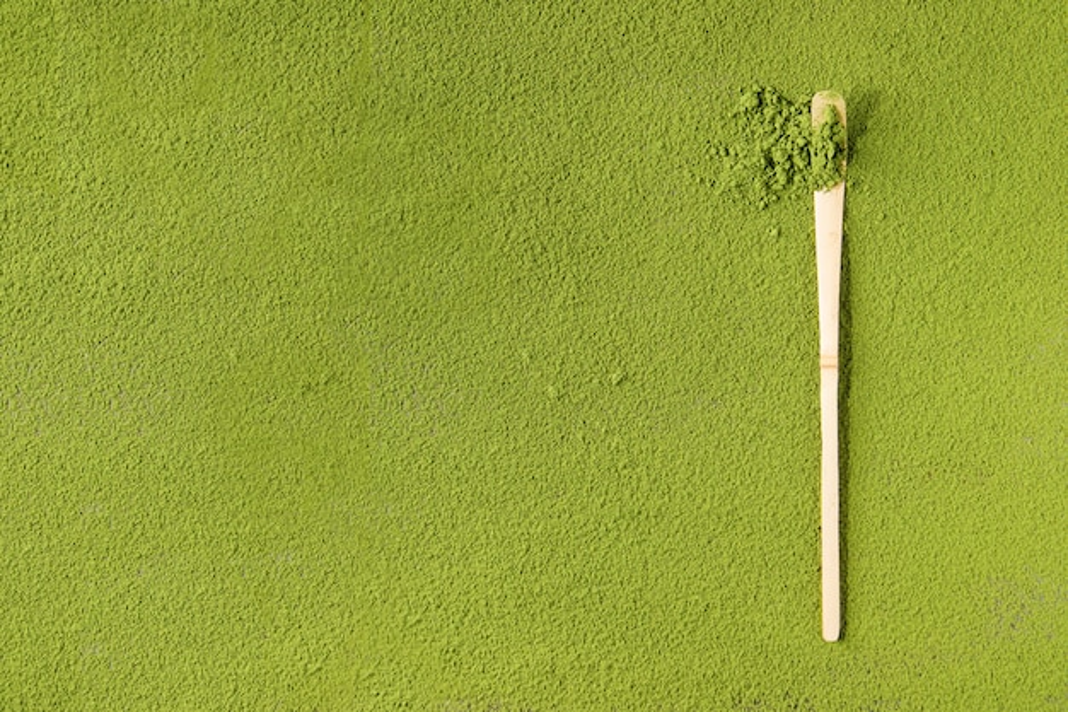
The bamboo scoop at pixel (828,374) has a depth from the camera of 0.35 meters.
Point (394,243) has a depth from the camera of 0.35 meters.
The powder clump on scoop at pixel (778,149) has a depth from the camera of 0.34 meters.
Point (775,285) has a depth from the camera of 0.35 meters.
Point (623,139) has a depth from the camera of 0.35 meters.
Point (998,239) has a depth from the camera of 0.35 meters.
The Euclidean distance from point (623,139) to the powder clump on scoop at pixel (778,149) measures 0.05 meters.
